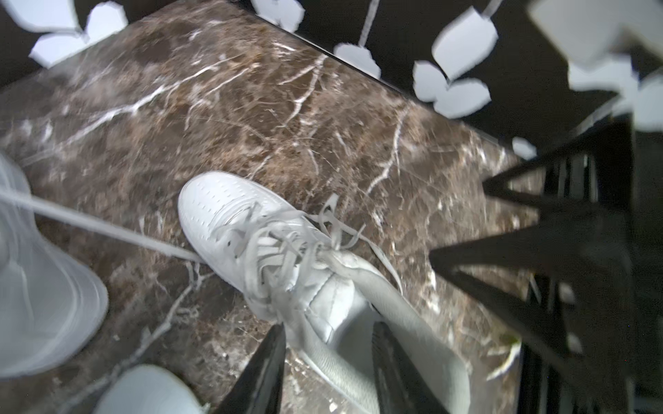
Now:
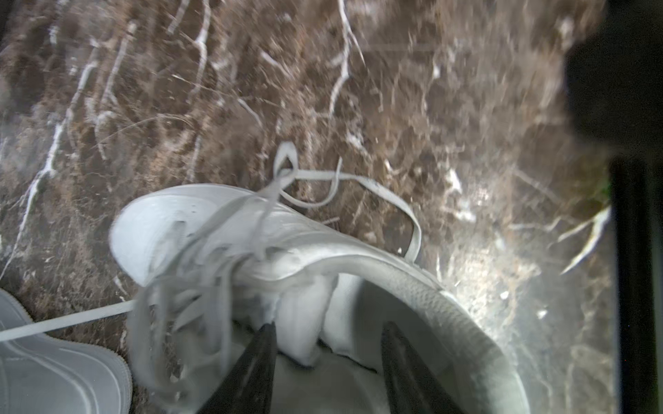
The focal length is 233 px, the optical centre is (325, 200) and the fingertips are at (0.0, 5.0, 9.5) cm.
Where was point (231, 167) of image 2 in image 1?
[283, 188]
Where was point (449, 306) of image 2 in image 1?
[433, 334]
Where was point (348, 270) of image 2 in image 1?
[366, 291]
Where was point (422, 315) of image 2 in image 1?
[413, 333]
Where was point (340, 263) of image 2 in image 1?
[372, 280]
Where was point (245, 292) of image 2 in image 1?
[318, 263]
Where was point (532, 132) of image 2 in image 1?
[486, 273]
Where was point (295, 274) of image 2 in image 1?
[353, 268]
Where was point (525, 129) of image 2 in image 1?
[482, 270]
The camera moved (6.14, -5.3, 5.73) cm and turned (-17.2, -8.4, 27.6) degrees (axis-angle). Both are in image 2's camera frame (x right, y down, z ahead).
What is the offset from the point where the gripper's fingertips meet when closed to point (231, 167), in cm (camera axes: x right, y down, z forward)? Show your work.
Same point in image 1: (283, 188)
Lens distortion: small
Corrected for the turn = (283, 188) rotated by (17.2, 8.4, -27.6) degrees = (298, 132)
Parallax in x = 298 - 231 = 67 px
Pixels from centre = 298 - 325 = -27 px
Depth = (focal length * move right - pixels from centre * move ahead) / parallax = (233 * 6.14 - (-27) * 5.73) / 67 = (1430.62 - (-154.71)) / 67 = 1585.33 / 67 = 23.7 cm
Right of the camera ~ -9.6 cm
Down from the camera ~ -3.1 cm
From the fingertips = (right, down, depth) - fingertips = (-9.6, -3.1, 23.7) - (0.0, 5.0, 9.5) = (-9.6, -8.1, 14.2) cm
Would the fingertips close on that exact spot? no
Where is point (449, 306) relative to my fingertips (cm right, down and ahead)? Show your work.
Same point in image 1: (433, 334)
Lens distortion: small
Corrected for the turn = (433, 334) rotated by (17.2, 8.4, -27.6) degrees = (501, 192)
Parallax in y = 192 - 306 = -114 px
Pixels from centre = 192 - 200 = -8 px
Depth = (focal length * move down - pixels from centre * move ahead) / parallax = (233 * (-5.3) - (-8) * 5.73) / (-114) = (-1234.9 - (-45.84)) / (-114) = -1189.06 / (-114) = 10.4 cm
Right of the camera ~ 5.6 cm
Down from the camera ~ 4.5 cm
From the fingertips = (right, down, depth) - fingertips = (5.6, 4.5, 10.4) - (0.0, 5.0, 9.5) = (5.6, -0.5, 0.9) cm
Would the fingertips close on that exact spot? no
